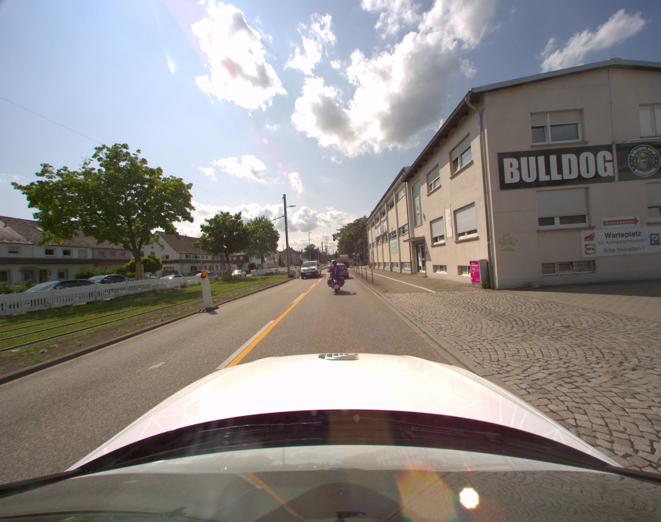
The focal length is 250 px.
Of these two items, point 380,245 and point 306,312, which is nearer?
point 306,312

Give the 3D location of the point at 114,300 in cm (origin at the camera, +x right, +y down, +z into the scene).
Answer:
(-1360, 252, 1528)

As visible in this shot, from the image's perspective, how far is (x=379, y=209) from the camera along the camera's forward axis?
32209 mm

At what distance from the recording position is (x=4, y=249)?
2485cm

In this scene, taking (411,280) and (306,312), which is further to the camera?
(411,280)

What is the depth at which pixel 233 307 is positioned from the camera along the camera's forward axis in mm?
9811

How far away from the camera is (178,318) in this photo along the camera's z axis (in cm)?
801

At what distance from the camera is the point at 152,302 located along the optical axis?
13.7 meters

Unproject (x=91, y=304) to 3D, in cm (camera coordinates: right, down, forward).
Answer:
(-1426, 262, 1446)

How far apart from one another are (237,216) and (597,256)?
3365 cm

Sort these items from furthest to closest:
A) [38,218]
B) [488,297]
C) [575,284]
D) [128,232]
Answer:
1. [128,232]
2. [38,218]
3. [575,284]
4. [488,297]

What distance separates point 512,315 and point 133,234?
2489 centimetres

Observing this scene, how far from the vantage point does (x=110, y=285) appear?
52.5ft

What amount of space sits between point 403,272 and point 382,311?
1629cm

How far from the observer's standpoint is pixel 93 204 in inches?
671

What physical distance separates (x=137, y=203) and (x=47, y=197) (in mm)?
7318

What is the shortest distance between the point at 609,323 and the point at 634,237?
26.6ft

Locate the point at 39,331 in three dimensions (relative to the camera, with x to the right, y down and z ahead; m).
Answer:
(-8.57, 2.06, 7.17)

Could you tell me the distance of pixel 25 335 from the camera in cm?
720

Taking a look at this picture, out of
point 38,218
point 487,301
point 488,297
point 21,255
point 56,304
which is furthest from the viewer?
point 21,255

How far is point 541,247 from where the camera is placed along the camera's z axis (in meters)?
9.32

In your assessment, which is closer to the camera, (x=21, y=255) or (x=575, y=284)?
(x=575, y=284)

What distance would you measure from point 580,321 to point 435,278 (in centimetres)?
1030
